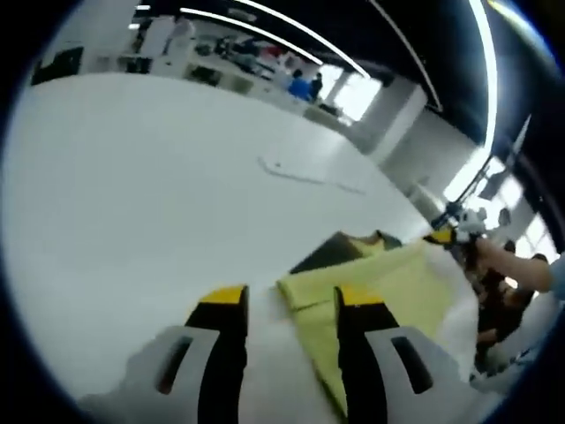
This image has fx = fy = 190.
The distance separating the white table @ (132, 203) and the point at (148, 262) is roughly 0.068 m.
The vector from the yellow garment @ (388, 287) to the point at (258, 71) has a length of 5.751 m.
Along the viewing axis, the point at (368, 69) lies beyond the white table @ (132, 203) by 3.682 m.
Measured from the camera, the yellow garment @ (388, 287) is 0.217 m away.
Straight-line distance, the point at (233, 104) to the point at (332, 82): 5.614 m.
The point at (293, 162) and the point at (148, 262) differ in depth, and the closer of them is the point at (148, 262).
In the comparison between the point at (258, 71) and the point at (335, 176), the closer to the camera is the point at (335, 176).
